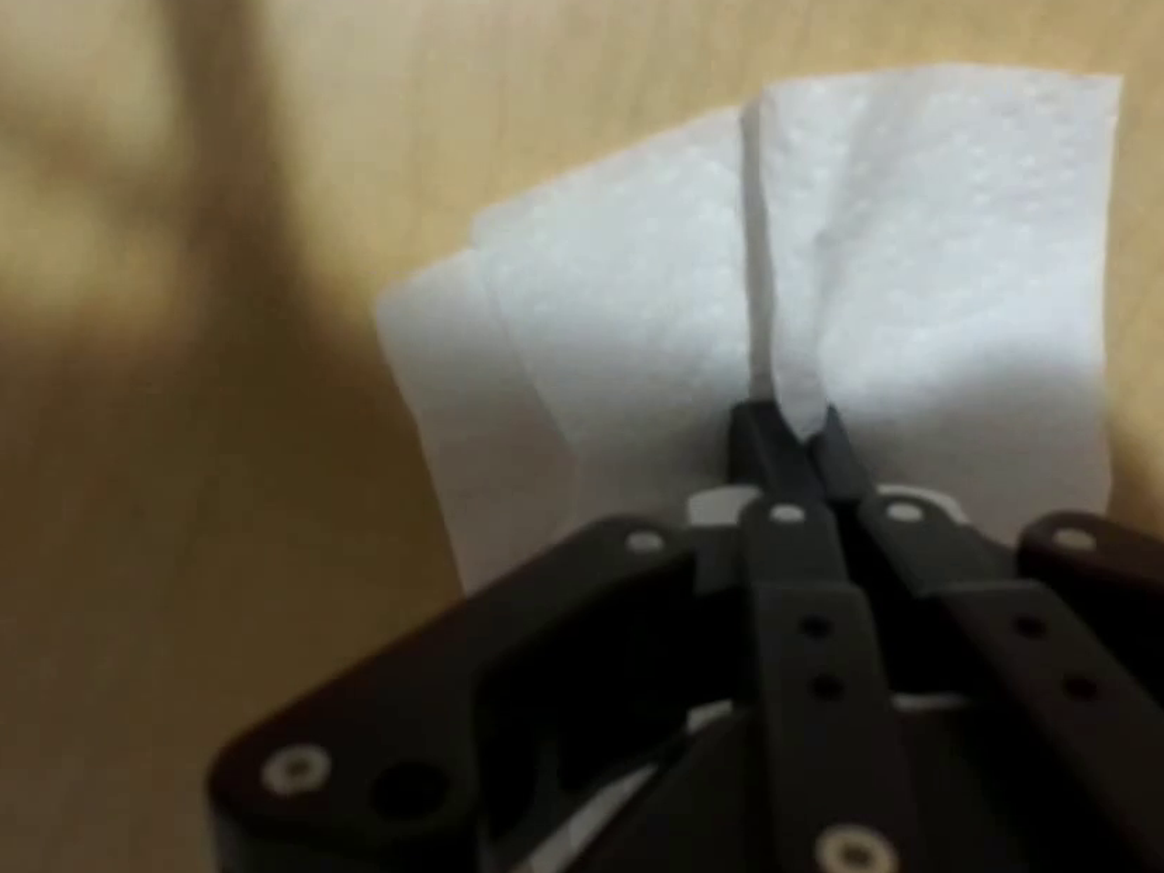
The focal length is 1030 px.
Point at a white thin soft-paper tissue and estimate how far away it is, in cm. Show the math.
Location: (835, 246)
Edge pixels: (389, 356), (1100, 291)
Apparent size = sqrt((1100 - 389)^2 + (356 - 291)^2) = 714 px
Actual size: about 11.8 cm
Distance from the camera = focal length * actual size / apparent size = 1030 * 11.8 / 714 = 17.0 cm
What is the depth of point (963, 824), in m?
0.082
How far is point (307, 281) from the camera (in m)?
0.157
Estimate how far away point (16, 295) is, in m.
0.151
